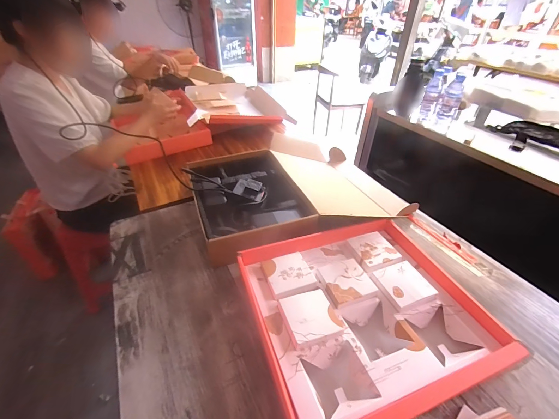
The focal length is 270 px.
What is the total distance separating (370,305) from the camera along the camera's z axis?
1.652ft

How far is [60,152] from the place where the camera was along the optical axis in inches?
34.30

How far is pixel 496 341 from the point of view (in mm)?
438

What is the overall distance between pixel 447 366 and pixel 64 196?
1.294 metres

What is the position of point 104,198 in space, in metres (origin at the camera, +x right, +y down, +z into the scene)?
(-0.730, -0.048, 1.130)

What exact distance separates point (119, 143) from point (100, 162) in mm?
97

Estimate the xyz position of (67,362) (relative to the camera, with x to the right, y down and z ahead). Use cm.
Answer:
(-88.8, 64.1, 113.7)

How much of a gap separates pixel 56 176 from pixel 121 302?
696 millimetres

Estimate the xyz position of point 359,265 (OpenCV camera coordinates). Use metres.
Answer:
(0.165, 0.116, 0.561)

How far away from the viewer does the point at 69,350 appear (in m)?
1.166

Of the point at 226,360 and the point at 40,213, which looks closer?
the point at 226,360

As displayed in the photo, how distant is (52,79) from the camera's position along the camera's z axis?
98.5 centimetres

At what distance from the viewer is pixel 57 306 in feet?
4.271

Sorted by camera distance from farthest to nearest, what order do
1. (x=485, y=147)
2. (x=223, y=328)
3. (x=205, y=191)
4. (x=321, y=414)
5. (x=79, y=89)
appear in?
(x=79, y=89), (x=485, y=147), (x=205, y=191), (x=223, y=328), (x=321, y=414)

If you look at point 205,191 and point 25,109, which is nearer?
point 205,191

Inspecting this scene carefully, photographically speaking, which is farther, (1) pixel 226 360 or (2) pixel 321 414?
(1) pixel 226 360

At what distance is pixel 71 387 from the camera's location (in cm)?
106.7

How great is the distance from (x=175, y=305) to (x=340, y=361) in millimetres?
327

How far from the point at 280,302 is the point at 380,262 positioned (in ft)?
0.751

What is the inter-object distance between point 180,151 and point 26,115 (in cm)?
46.4

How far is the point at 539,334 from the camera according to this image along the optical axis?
502mm

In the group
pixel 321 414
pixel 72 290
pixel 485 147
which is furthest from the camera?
pixel 72 290

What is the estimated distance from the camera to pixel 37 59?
910 millimetres
